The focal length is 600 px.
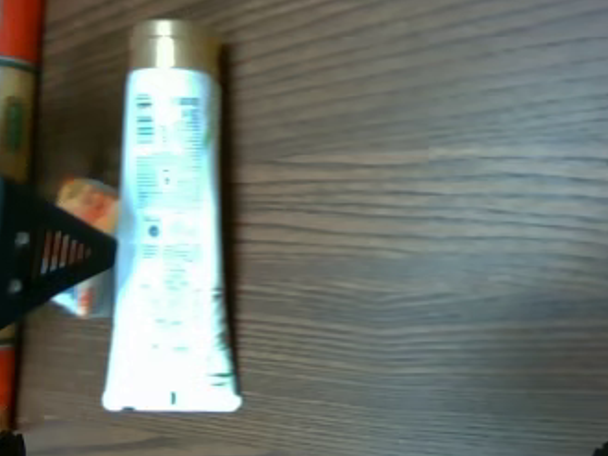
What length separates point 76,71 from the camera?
1.282 feet

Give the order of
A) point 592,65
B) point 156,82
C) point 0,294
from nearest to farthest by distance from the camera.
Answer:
point 0,294
point 592,65
point 156,82

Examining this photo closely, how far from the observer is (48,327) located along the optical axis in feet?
1.301

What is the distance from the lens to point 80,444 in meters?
0.386

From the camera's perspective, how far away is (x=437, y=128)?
0.994 ft

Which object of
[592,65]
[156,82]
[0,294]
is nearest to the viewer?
[0,294]

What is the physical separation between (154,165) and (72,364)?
0.525 feet

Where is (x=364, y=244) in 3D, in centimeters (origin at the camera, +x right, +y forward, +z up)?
(3.2, 31.6, -0.9)

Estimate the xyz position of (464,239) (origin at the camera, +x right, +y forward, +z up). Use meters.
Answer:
(0.080, 0.297, -0.006)

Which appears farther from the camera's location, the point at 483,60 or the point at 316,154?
the point at 316,154

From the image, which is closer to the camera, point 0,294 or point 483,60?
point 0,294

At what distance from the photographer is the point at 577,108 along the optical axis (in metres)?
0.279

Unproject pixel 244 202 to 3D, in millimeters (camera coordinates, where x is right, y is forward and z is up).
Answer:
(-34, 343, 15)

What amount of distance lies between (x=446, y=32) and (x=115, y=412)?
296 mm

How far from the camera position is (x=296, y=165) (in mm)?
331

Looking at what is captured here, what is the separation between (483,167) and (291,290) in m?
0.121

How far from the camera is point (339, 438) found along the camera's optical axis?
31.9 cm

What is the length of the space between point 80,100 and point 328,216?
18.7 cm

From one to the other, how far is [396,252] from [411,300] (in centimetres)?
2.6

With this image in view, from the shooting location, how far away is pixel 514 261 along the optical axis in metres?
0.288

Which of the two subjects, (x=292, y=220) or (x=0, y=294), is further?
(x=292, y=220)

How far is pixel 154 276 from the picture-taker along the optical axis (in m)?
0.325

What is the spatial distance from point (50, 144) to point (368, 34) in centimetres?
22.2
